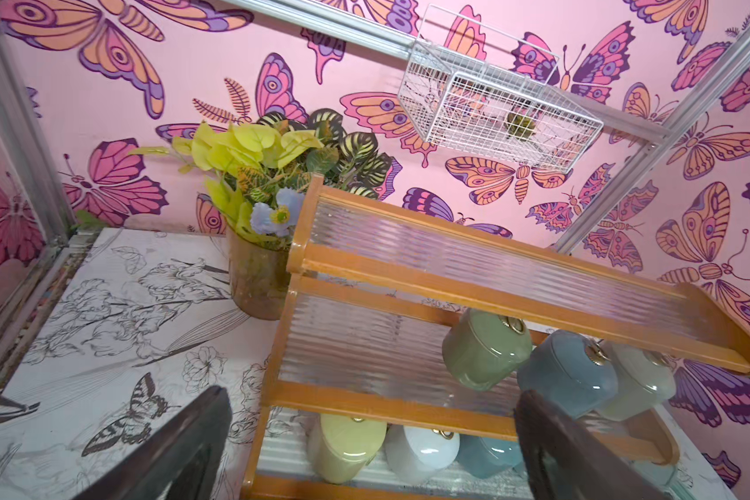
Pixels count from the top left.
Suppose the green canister located at column 487, row 345 were carried across to the other side of the gripper. Would the gripper then be to the left of it, as the camera sees it? -> no
Trimming the image upward from its lower edge, which of the white canister located at column 419, row 450 or the green canister located at column 487, row 345 is the last to be trimmed off? -> the green canister
